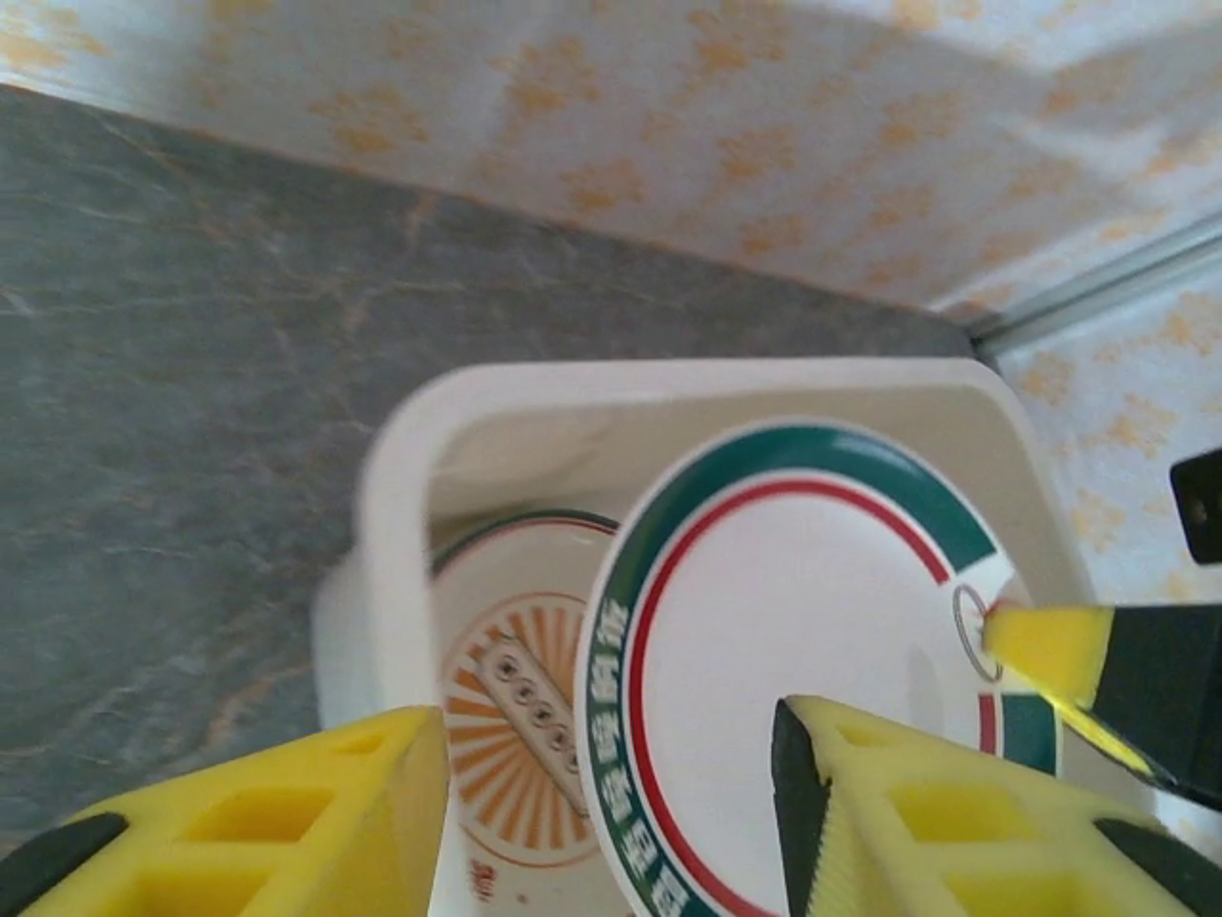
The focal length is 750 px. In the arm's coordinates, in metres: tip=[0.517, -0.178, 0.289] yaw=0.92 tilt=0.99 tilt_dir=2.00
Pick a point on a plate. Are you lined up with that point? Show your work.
Plate: at (799, 558)
Going straight down, the gripper lands at: (231, 751)
Gap right in the picture ≈ 0.132 m
Gap up in the picture ≈ 0.058 m
Picture right, in the arm's axes = (cos(yaw), sin(yaw)) = (cos(0.92), sin(0.92)) = (0.606, 0.796)
Picture up, in the arm's axes = (-sin(yaw), cos(yaw)) = (-0.796, 0.606)
Move = gap right × picture right + gap up × picture up = 0.132 × (0.606, 0.796) + 0.058 × (-0.796, 0.606) = (0.034, 0.140) m
New position = tip + move = (0.517, -0.178) + (0.034, 0.140) = (0.551, -0.038) m
Length of the move = √(0.034² + 0.140²) = 0.144 m
Lined up (within 0.02 m)? 0.144 ≥ 0.02, so no
